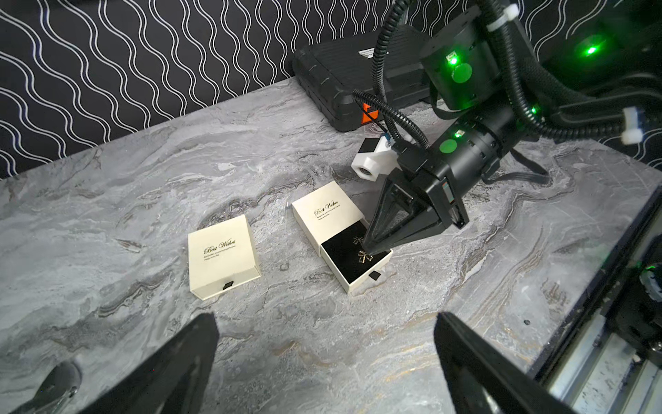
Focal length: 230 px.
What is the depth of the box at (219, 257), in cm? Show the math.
Physical size ≈ 8.7 cm
Edges: (208, 227), (230, 288)
Size in the image = √((230 − 208)² + (288 − 227)²) = 65 px
Depth = focal length × physical size ÷ size in the image = 230 × 8.7 ÷ 65 = 30.8 cm
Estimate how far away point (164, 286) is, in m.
0.312
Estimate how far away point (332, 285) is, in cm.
30.9
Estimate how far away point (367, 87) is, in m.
0.465
